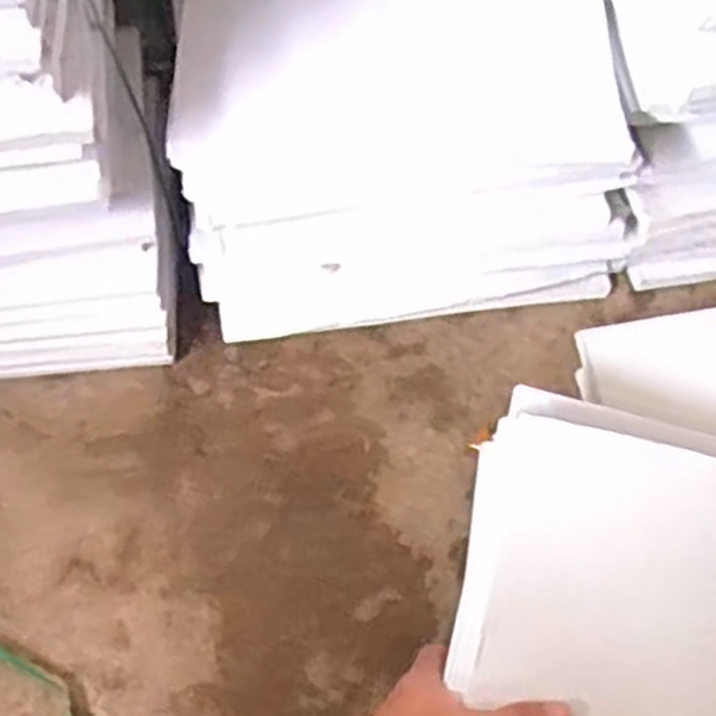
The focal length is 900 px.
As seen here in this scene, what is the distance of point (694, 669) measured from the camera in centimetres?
44.9

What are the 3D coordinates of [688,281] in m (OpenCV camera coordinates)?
(0.240, -0.055, 0.652)

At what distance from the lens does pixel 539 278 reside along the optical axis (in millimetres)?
627

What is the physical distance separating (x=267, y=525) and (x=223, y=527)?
28mm

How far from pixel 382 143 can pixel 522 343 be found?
0.598 feet

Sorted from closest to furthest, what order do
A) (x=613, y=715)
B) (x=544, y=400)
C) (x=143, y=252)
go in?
(x=613, y=715) → (x=544, y=400) → (x=143, y=252)

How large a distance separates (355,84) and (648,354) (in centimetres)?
26.1

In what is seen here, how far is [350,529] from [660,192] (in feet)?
0.979

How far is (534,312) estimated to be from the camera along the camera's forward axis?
653 mm

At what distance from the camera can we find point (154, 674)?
54.0cm

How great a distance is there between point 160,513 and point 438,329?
230mm

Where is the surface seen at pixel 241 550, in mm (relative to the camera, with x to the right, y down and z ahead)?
(-73, 120, 568)

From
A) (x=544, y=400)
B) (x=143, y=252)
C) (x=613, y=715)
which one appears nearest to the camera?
(x=613, y=715)

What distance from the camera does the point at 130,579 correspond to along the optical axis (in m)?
0.564

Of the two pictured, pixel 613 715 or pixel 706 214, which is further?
pixel 706 214

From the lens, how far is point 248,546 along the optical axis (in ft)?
1.868

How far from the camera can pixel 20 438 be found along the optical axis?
23.71 inches

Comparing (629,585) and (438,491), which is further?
(438,491)

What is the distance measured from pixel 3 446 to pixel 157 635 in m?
0.163

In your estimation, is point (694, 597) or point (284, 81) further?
point (284, 81)

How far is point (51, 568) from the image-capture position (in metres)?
0.563

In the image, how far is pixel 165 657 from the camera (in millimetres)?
545

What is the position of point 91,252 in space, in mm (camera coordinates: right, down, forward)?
(-169, -67, 571)
